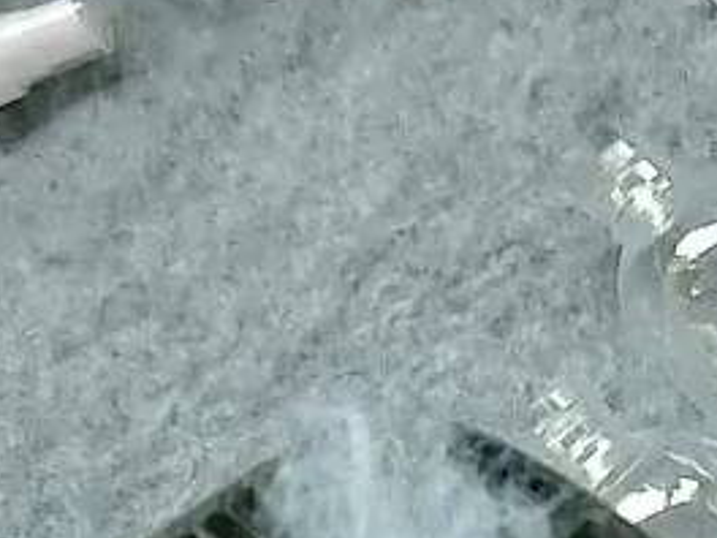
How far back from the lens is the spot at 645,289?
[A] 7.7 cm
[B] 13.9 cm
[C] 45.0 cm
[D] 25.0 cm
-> D
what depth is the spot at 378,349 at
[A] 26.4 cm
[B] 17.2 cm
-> A
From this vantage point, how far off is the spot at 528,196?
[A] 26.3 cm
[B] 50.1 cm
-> A
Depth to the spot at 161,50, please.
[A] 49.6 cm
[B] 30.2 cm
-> B
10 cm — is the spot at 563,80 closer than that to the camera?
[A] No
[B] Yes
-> A
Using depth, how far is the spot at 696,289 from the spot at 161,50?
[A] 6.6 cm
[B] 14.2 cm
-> B
